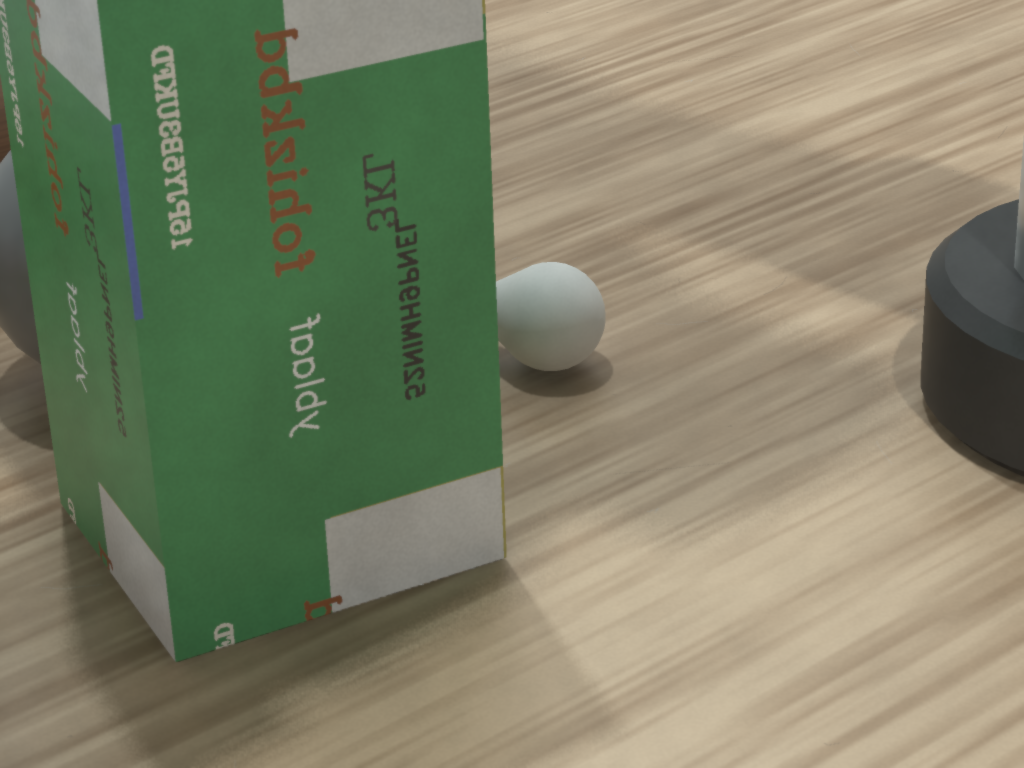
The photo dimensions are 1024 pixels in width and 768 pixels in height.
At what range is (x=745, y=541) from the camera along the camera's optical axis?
1.729 ft

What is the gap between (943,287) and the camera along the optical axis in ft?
1.820

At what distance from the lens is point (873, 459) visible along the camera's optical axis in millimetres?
555

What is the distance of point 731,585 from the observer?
1.681 feet

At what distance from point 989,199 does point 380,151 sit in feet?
0.852

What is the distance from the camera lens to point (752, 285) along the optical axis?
0.633 meters

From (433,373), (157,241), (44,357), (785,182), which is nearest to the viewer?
(157,241)

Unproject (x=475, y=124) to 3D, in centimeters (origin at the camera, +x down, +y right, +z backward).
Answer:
(-5.0, -0.7, -47.4)

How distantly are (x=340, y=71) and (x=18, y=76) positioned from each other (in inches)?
2.87

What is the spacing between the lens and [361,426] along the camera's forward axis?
0.491m

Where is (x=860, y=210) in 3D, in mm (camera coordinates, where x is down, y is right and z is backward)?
(-47, 95, -670)

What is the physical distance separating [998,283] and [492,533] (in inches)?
5.11

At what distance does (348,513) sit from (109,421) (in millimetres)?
51

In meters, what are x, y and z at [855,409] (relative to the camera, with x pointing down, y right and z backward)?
(0.006, 0.080, -0.575)

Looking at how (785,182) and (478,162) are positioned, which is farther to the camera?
(785,182)

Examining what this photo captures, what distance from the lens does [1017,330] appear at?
53.3 cm

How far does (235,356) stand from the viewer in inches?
18.49

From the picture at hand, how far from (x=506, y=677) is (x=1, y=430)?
0.518 feet

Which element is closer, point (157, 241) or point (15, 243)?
point (157, 241)

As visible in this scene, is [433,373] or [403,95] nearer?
[403,95]

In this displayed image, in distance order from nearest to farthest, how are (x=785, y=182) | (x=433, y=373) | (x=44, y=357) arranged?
(x=433, y=373) → (x=44, y=357) → (x=785, y=182)

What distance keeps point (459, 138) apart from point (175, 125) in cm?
5.9

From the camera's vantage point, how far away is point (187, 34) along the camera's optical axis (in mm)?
437
